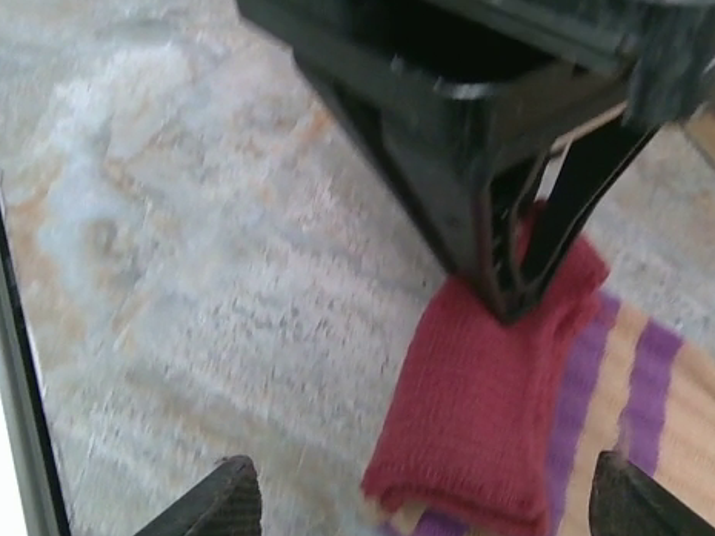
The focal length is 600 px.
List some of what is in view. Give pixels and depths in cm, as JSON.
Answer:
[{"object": "cuff", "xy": [477, 413], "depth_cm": 13.0}]

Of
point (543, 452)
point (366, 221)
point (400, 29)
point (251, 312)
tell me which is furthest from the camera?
point (366, 221)

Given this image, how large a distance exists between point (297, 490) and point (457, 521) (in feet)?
0.122

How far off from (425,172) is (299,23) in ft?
0.107

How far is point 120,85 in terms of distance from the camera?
0.196 metres

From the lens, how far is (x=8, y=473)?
0.133 metres

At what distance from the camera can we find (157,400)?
14.6cm

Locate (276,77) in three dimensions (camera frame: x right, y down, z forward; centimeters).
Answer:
(-2.8, -6.6, 21.1)

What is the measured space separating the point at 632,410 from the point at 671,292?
0.181 ft

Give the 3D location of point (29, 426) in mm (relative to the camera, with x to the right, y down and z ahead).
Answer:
(-72, 35, 139)

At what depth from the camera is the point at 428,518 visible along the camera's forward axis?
130 millimetres

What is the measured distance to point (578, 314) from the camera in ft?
0.510

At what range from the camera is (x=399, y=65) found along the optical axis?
0.082m

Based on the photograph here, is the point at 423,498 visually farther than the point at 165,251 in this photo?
No

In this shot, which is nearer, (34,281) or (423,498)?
(423,498)

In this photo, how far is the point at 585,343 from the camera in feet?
0.529

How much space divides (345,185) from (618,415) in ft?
0.344

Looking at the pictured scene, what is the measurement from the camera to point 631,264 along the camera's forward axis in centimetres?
19.5
